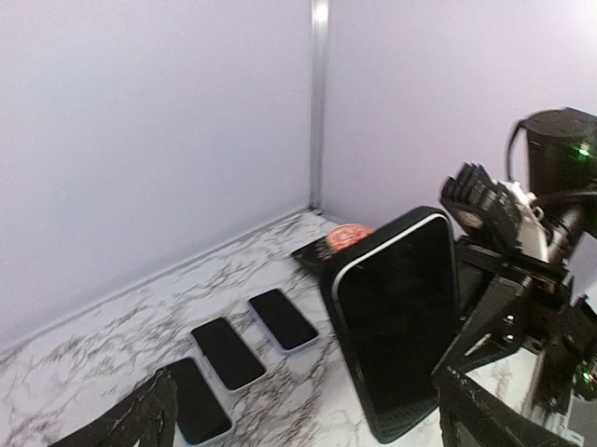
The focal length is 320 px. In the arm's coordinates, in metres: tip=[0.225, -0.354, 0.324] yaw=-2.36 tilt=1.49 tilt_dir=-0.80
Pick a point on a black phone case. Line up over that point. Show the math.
Black phone case: pixel (415, 414)
Going straight down, the gripper lands: below the picture
Offset right in the picture ≈ 0.079 m
Offset up in the picture ≈ 0.041 m
Picture right, in the arm's axes = (cos(yaw), sin(yaw)) = (cos(-2.36), sin(-2.36)) = (-0.710, -0.704)
Picture up, in the arm's axes = (-sin(yaw), cos(yaw)) = (0.704, -0.710)
Move = offset right × picture right + offset up × picture up = 0.079 × (-0.710, -0.704) + 0.041 × (0.704, -0.710) = (-0.027, -0.085) m
Goal = tip + move = (0.225, -0.354) + (-0.027, -0.085) = (0.198, -0.439) m
Length of the move = √((-0.027)² + (-0.085)²) = 0.089 m
Lined up already (within 0.02 m)? 0.089 ≥ 0.02, so no
